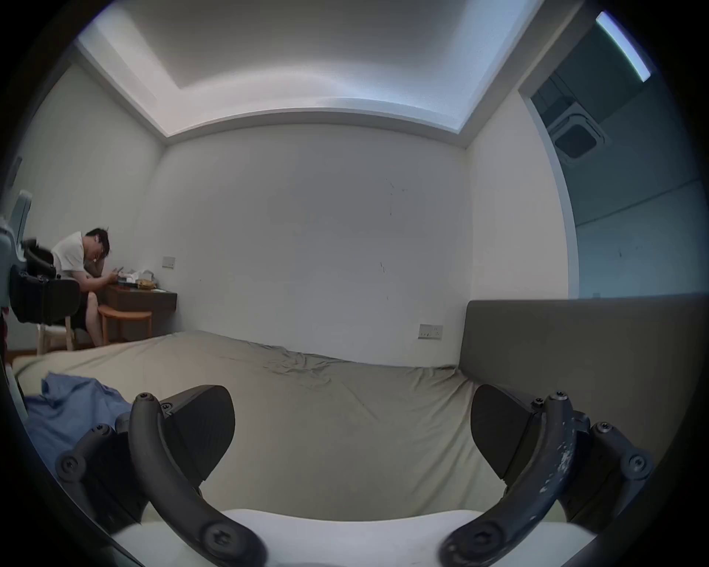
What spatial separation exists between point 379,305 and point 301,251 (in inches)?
24.92

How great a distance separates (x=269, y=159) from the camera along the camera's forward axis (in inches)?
56.06

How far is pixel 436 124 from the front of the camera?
53.28 inches

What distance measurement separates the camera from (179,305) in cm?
132.6

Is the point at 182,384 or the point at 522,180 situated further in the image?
the point at 522,180

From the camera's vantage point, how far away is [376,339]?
135.0 cm

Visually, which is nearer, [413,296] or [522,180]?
[522,180]

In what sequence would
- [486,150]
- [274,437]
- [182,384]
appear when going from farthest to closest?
[486,150] → [182,384] → [274,437]

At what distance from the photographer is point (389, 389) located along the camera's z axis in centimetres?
93.0

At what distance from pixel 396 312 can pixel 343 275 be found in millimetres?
431

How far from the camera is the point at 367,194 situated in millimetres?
1424

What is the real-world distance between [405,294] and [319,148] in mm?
1319

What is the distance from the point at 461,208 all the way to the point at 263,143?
1.74m

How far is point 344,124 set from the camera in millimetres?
1470

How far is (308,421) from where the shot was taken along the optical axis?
1.918 ft

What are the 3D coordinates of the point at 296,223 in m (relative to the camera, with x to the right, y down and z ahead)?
(-0.409, -0.424, 1.394)

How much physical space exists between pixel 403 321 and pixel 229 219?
149.0 centimetres

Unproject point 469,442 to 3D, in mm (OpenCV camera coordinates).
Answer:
(368, 508, 477)

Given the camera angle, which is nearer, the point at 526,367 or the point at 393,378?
the point at 526,367

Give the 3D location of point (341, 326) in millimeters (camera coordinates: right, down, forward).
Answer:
(-87, 278, 1352)

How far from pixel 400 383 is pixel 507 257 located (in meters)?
0.93

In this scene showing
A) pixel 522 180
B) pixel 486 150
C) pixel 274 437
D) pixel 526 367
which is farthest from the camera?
pixel 486 150

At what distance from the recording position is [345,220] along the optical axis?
1.41m
